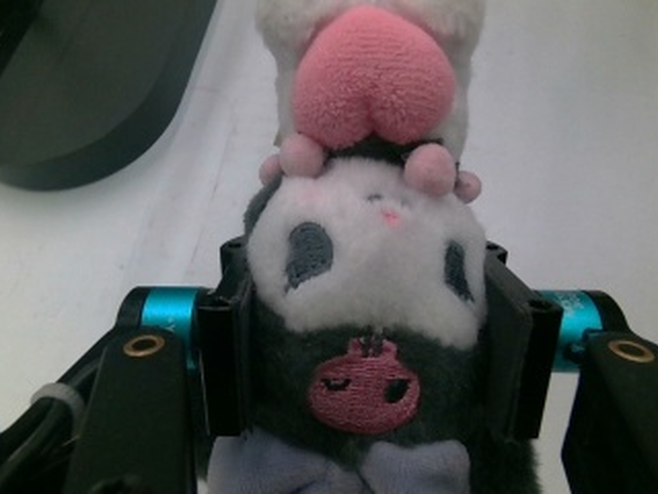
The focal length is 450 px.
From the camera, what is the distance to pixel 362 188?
0.229ft

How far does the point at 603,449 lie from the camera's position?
0.203ft

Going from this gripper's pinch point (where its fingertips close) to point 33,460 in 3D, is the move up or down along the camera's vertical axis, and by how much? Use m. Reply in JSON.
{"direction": "down", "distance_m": 0.019}

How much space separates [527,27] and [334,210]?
0.972ft

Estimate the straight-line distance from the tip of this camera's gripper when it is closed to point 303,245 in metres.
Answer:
0.048

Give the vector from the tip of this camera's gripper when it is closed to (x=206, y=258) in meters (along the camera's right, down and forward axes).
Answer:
(-0.073, -0.001, 0.129)

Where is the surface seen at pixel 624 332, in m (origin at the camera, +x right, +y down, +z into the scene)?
(0.052, 0.015, 0.080)

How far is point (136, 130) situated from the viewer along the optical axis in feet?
0.839

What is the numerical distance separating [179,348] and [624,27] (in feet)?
1.140

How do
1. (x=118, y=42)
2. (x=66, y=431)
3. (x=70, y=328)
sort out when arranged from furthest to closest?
(x=118, y=42) → (x=70, y=328) → (x=66, y=431)

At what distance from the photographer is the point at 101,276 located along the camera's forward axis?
241 millimetres

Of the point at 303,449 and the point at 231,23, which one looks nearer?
the point at 303,449

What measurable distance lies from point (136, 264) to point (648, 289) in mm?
267

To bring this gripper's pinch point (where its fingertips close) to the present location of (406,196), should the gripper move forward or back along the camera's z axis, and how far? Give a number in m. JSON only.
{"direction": "back", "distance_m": 0.045}

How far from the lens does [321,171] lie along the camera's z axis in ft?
0.242

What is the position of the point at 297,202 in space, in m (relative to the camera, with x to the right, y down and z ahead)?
(-0.005, -0.007, 0.071)

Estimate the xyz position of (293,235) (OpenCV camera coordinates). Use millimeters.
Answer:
(-6, -2, 69)

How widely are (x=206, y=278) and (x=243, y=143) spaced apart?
3.45 inches

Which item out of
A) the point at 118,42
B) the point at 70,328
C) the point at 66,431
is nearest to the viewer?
the point at 66,431

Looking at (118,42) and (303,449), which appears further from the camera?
(118,42)

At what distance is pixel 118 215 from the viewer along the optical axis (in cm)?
25.5

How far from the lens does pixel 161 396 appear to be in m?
0.057

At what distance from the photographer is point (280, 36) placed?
7.3 centimetres

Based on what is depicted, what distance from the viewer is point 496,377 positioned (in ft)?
0.239

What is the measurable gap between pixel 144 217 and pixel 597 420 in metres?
0.242

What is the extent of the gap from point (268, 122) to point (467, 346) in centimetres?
23.5

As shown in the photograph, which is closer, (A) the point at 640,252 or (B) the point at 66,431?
(B) the point at 66,431
